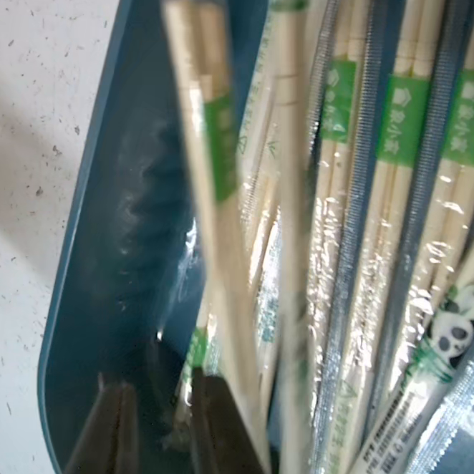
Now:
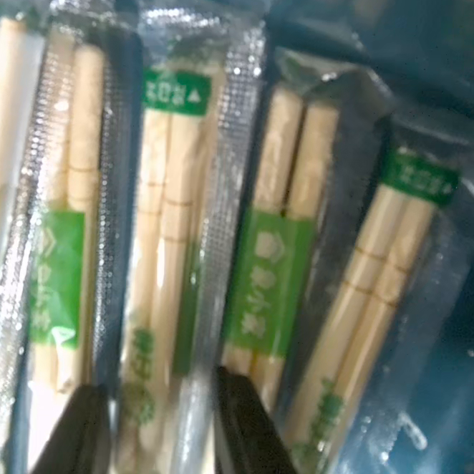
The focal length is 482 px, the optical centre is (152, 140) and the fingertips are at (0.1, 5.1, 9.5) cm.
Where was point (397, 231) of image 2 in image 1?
out of view
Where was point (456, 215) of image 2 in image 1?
out of view
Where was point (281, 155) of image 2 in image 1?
out of view
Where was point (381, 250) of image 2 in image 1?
out of view
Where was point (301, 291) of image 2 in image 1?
out of view
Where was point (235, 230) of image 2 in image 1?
[449, 83]
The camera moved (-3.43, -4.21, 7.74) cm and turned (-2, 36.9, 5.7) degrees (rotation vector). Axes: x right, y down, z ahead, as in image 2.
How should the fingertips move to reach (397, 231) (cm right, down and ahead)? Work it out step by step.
In image 1: out of view, so can't triangulate
Depth by eye: about 9.2 cm
Right of the camera = (x - centre x) * depth / focal length = (397 - 152) * 9.2 / 482 = 4.7 cm
Down from the camera = (y - centre y) * depth / focal length = (231 - 140) * 9.2 / 482 = 1.7 cm
Offset = (right, down, depth) - fingertips = (4.7, 1.7, 9.2) - (0.1, 5.1, 9.5) = (4.6, -3.4, -0.3) cm
Would closing now pinch that exact spot? no
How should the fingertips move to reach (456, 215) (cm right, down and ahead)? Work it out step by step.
In image 1: out of view, so can't triangulate
Depth by eye: about 9.4 cm
Right of the camera = (x - centre x) * depth / focal length = (456 - 152) * 9.4 / 482 = 5.9 cm
Down from the camera = (y - centre y) * depth / focal length = (215 - 140) * 9.4 / 482 = 1.5 cm
Offset = (right, down, depth) - fingertips = (5.9, 1.5, 9.4) - (0.1, 5.1, 9.5) = (5.8, -3.6, -0.1) cm
Would closing now pinch that exact spot? no
